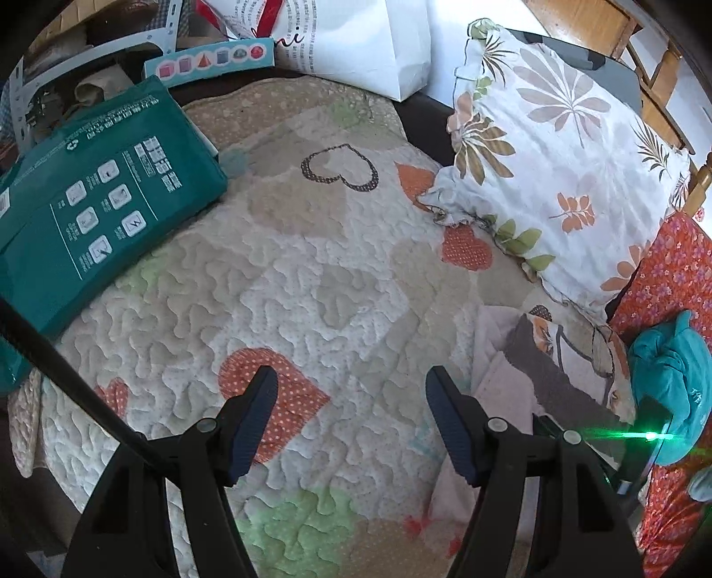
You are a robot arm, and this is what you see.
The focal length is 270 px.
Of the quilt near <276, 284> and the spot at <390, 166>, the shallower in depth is the quilt near <276, 284>.
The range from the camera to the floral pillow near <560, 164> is 27 cm.
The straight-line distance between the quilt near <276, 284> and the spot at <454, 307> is 18 cm.
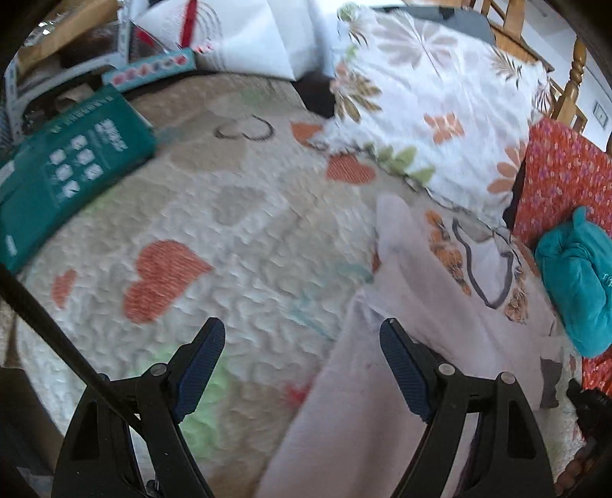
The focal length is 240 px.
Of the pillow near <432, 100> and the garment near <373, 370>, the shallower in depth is the garment.
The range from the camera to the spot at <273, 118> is 40 cm.
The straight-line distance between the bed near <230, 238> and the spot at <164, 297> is 9 cm.
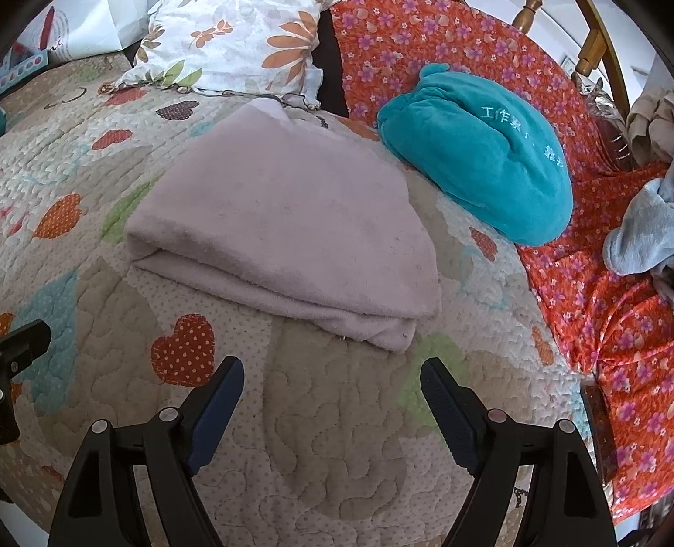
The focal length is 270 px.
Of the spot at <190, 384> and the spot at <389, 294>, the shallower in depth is the spot at <190, 384>.
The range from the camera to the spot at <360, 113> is 49 cm.
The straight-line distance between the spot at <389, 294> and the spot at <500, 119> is 34 cm.
